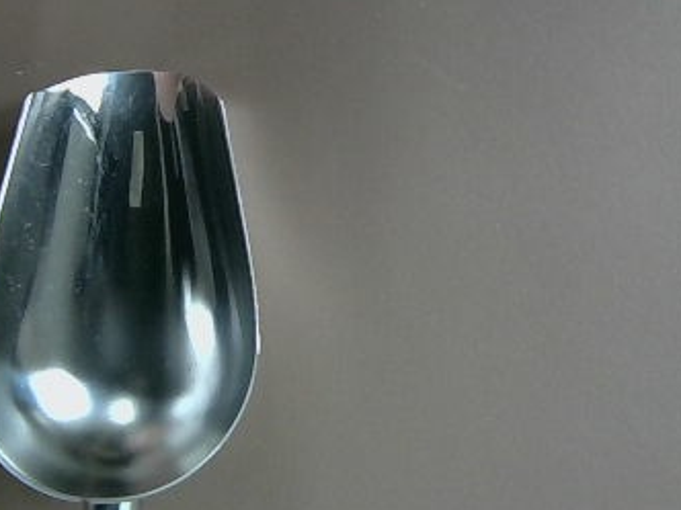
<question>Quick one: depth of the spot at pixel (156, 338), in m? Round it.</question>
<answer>0.34 metres</answer>
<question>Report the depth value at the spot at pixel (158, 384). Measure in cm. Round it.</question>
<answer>34 centimetres</answer>
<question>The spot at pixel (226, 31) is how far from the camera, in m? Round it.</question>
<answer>0.35 metres</answer>
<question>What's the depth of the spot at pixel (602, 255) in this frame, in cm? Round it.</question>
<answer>34 centimetres</answer>
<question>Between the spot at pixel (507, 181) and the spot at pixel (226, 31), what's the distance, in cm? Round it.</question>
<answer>12 centimetres</answer>
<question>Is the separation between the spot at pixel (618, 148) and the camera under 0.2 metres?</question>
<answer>no</answer>
